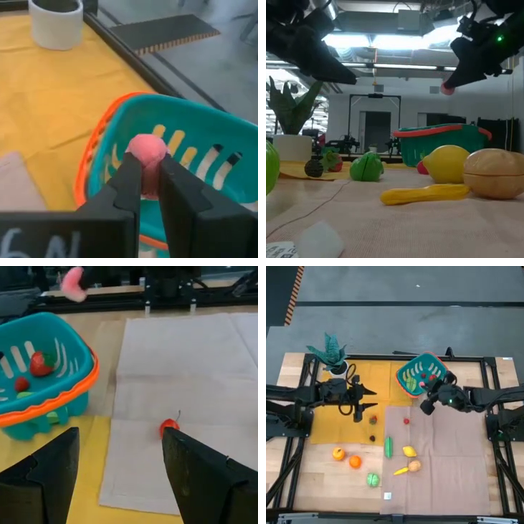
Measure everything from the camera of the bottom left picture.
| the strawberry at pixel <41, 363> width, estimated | 4.0 cm |
